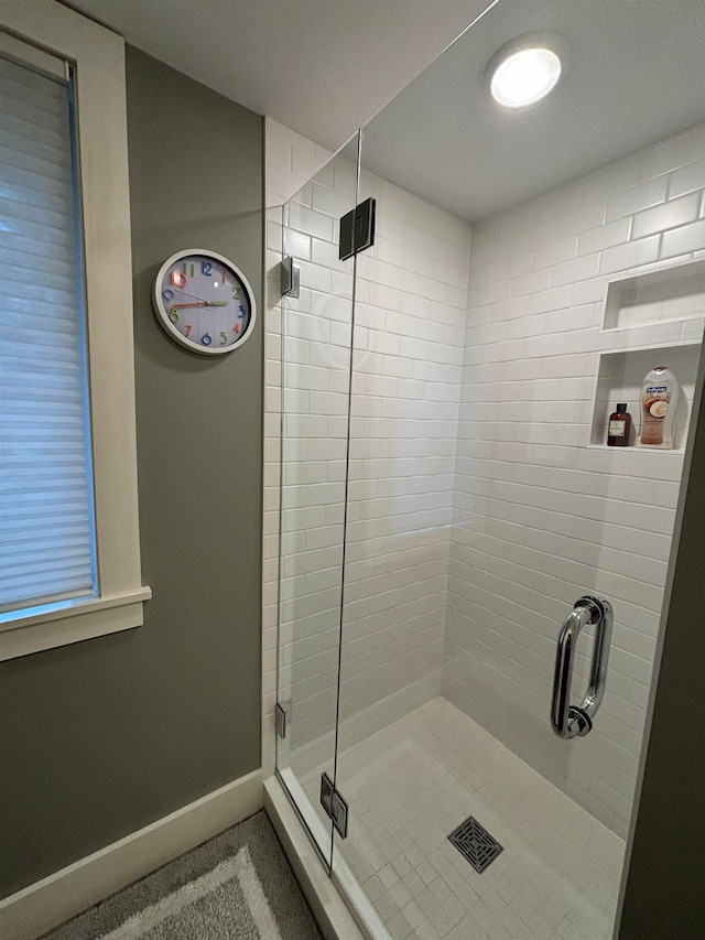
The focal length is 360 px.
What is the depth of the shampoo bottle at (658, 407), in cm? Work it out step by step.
Opposite edges: (662, 366), (654, 449)
True size ≈ 26.1 cm
Size in pixels = √((662 - 654)² + (449 - 366)²) = 83 px
Depth = focal length · true size / size in pixels = 360 · 26.1 / 83 = 113.2 cm
